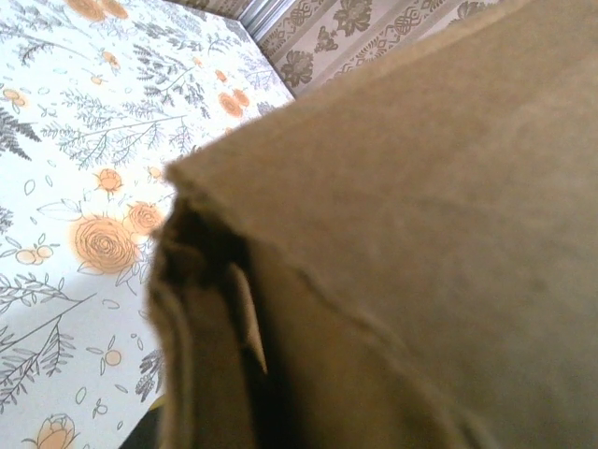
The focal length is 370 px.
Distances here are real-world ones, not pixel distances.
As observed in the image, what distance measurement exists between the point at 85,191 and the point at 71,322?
0.10 metres

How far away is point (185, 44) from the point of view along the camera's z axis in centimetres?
46.8

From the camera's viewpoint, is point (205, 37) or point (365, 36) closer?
point (205, 37)

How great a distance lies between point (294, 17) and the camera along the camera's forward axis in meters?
0.67

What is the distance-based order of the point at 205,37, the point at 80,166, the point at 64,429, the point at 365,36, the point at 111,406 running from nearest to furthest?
the point at 64,429, the point at 111,406, the point at 80,166, the point at 205,37, the point at 365,36

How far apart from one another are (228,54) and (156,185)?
32.2 centimetres

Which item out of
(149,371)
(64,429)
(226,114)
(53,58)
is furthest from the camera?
(226,114)

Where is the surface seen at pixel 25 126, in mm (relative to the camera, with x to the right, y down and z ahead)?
(-192, -68, 250)

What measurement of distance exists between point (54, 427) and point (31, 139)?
18.4cm

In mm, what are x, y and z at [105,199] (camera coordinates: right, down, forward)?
(-146, -19, 267)

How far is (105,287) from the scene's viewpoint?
9.26 inches

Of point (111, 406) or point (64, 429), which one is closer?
point (64, 429)

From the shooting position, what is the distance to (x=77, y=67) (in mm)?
311

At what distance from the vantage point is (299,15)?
663 mm

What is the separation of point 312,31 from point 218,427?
0.72 metres

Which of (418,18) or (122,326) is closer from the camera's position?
(122,326)

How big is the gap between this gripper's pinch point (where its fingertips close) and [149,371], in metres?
0.18

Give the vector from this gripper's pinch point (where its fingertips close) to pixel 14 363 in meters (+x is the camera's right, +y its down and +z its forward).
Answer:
(-0.147, 0.036, 0.089)

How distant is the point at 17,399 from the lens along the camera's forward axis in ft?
0.58

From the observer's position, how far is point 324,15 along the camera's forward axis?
64.6cm

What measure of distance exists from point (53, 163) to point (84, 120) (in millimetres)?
56

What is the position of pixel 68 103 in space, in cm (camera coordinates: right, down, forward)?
(-18.5, -9.6, 28.6)

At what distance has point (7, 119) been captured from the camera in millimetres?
243

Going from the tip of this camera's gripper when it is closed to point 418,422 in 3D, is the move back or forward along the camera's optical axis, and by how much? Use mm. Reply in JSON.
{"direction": "back", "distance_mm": 36}

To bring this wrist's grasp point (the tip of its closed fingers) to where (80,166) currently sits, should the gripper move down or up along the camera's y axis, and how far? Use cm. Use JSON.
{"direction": "up", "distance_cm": 7.7}

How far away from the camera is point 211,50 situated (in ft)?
1.68
